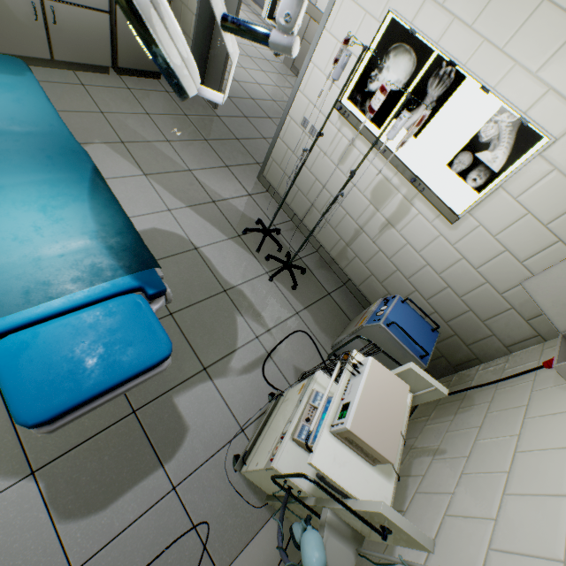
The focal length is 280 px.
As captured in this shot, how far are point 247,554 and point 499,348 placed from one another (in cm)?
230

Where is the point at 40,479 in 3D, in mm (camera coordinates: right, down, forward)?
(-1236, 1002, 1441)

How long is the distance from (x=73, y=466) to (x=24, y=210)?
1.33m

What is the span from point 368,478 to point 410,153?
2.15 meters

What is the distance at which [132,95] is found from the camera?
3480mm

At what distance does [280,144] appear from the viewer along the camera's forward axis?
3160 mm

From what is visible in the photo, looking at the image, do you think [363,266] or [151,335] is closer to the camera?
[151,335]

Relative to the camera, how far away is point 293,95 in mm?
2822

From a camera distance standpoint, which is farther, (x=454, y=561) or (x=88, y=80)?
(x=88, y=80)

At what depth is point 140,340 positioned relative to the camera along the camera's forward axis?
1.15 m

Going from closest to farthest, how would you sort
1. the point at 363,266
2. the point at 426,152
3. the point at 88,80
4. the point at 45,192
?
1. the point at 45,192
2. the point at 426,152
3. the point at 363,266
4. the point at 88,80

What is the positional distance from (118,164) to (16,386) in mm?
2517

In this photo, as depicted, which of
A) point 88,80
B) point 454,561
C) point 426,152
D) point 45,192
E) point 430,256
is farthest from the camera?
point 88,80

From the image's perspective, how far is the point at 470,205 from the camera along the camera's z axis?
2.00m

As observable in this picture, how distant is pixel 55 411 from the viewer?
93 cm

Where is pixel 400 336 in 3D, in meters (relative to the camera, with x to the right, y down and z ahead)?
(0.85, 0.39, 2.06)

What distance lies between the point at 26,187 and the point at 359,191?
7.86ft

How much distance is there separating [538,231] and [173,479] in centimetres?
278

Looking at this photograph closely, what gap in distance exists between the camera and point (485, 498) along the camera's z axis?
1.24m

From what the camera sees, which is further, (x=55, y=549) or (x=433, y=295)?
(x=433, y=295)

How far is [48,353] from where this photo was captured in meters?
1.01

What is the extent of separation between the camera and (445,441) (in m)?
1.80

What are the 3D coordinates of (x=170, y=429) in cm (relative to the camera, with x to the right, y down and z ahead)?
(-71, 92, 178)
